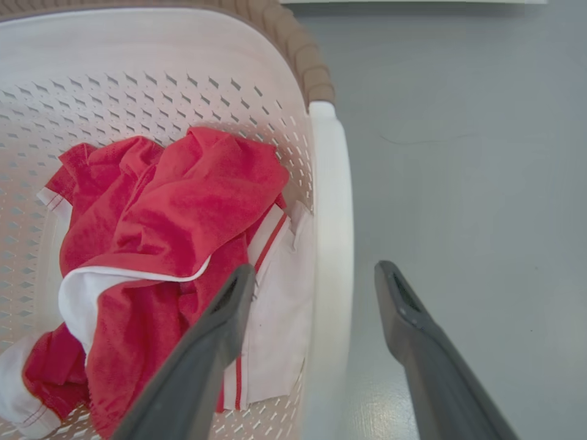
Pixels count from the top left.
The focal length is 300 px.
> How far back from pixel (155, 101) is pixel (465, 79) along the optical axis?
Just about 4.4 cm.
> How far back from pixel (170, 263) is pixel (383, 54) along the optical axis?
Just about 12.2 cm.
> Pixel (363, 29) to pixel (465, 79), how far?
That's roughly 10.3 cm.
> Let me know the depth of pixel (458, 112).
25.8 cm or so.
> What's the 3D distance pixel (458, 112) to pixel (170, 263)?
My estimate is 25.5 cm.
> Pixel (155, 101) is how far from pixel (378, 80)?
That's roughly 18.5 cm.
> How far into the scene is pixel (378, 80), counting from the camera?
The camera is 27.5 cm from pixel (378, 80).
